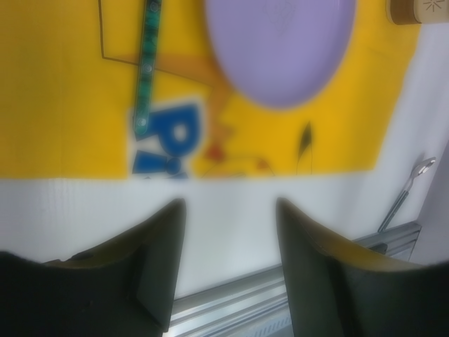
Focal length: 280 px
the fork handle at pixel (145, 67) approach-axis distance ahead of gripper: 129 mm.
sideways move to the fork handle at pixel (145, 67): Left 71 mm.
